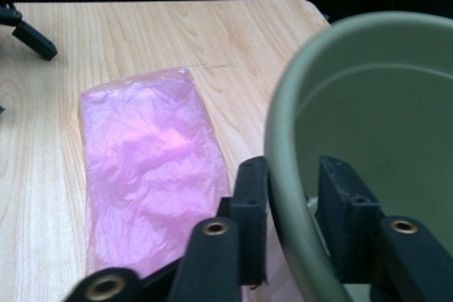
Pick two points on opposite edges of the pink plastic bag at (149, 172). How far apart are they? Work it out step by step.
Physical span ≈ 13.2 cm
Endpoints: (87, 174), (224, 170)
Apparent span = √((224 − 87)² + (174 − 170)²) = 137 px
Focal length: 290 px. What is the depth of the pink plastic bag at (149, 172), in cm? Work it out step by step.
Depth = focal length × physical span / apparent span = 290 × 13.2 / 137 = 27.9 cm
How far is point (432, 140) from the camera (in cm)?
22.1
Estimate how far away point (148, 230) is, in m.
0.263
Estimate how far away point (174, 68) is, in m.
0.376
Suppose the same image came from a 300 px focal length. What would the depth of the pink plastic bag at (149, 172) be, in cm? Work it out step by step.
Depth = focal length × physical span / apparent span = 300 × 13.2 / 137 = 28.9 cm
